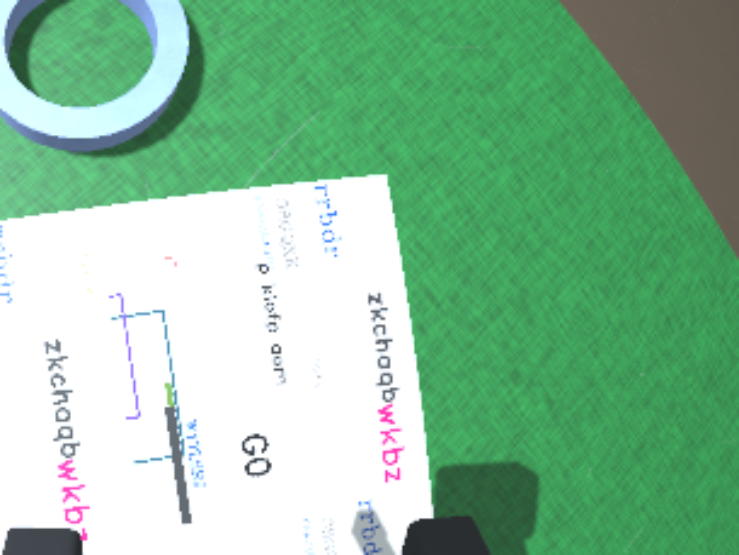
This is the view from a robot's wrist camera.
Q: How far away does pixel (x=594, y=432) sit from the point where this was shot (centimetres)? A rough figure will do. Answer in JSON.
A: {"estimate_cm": 44}
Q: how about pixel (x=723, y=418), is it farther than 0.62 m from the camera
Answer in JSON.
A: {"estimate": false}
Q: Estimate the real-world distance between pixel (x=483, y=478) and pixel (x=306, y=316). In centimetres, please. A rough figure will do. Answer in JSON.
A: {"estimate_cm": 14}
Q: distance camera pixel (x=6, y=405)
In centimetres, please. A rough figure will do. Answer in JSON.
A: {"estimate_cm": 31}
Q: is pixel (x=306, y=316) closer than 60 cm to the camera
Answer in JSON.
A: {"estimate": true}
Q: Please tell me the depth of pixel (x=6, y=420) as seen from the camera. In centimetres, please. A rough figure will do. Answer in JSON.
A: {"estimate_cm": 31}
